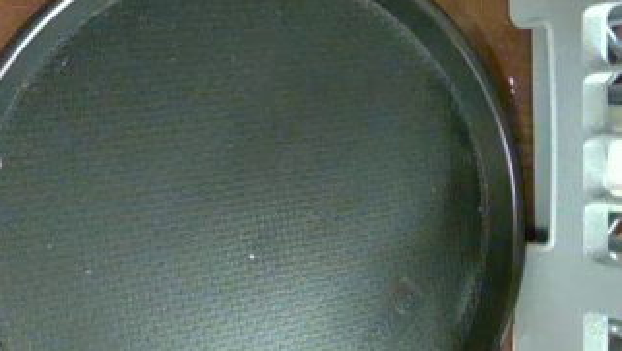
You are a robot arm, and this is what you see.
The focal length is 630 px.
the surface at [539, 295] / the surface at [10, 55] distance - 36 centimetres
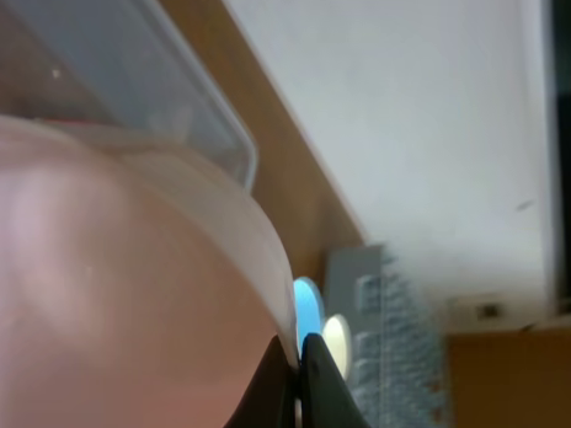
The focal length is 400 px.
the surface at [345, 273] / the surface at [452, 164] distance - 28 centimetres
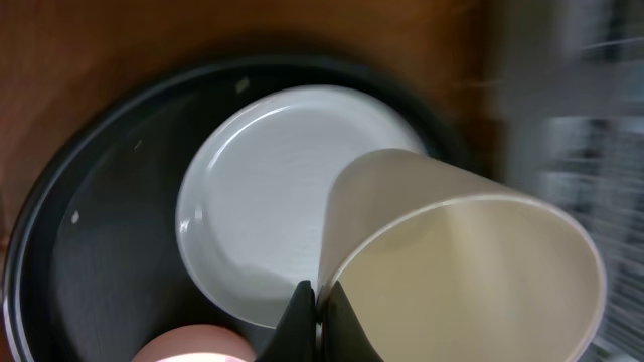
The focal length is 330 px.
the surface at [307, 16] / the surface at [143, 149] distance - 14 centimetres
